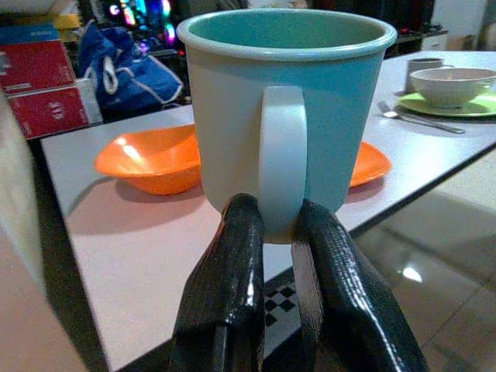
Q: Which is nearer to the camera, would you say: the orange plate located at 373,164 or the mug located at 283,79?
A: mug
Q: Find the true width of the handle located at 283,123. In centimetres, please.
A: 1.3
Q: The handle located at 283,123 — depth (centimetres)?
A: 8.7
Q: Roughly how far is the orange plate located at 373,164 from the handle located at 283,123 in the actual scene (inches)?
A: 14.9
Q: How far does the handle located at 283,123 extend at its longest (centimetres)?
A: 4.8
